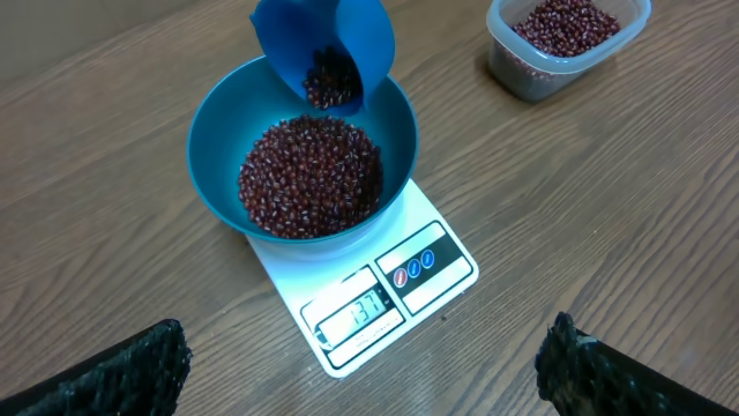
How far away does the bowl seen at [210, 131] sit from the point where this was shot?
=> Its depth is about 290 mm.
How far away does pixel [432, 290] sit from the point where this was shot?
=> Its depth is about 313 mm.
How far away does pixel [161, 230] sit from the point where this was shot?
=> Its depth is about 349 mm.
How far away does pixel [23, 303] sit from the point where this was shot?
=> Its depth is about 320 mm.
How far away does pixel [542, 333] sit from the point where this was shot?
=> Its depth is about 314 mm.
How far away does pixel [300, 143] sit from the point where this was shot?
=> Its depth is about 320 mm.
